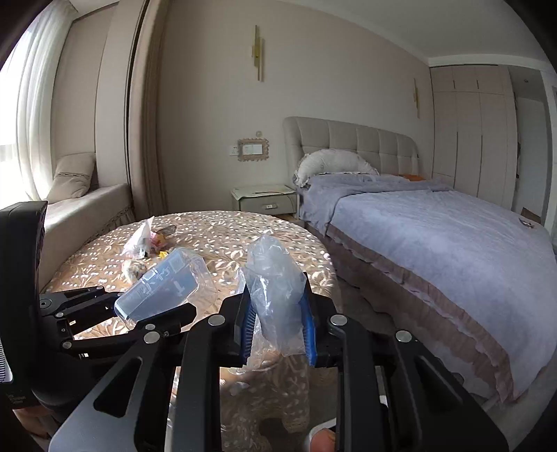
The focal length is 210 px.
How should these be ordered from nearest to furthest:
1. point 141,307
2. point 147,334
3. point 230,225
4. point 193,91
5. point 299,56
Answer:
point 147,334 → point 141,307 → point 230,225 → point 193,91 → point 299,56

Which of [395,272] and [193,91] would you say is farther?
[193,91]

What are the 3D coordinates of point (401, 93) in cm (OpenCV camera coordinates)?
(161.8, -178.4, 204.1)

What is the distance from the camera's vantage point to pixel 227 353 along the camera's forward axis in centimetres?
6.5

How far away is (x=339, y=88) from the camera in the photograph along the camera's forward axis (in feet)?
5.861

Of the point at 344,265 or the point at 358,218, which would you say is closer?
the point at 358,218

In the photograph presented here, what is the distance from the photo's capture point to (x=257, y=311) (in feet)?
0.313

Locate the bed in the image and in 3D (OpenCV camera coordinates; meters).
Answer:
(435,236), at (0.620, 0.033, 0.678)

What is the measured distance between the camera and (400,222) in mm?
849

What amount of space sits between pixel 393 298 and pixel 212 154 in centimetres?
163.1

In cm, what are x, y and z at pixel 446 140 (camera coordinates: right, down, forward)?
(259.3, -136.2, 231.7)

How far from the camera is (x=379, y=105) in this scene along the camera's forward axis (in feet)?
6.557

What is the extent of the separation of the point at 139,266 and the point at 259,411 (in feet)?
1.128

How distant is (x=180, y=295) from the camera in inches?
5.90

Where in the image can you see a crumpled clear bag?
[275, 289]

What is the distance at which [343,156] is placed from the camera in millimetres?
1753

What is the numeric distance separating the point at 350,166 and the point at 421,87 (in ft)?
7.243

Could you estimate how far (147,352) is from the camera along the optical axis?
5.5 cm

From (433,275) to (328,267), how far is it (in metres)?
0.534
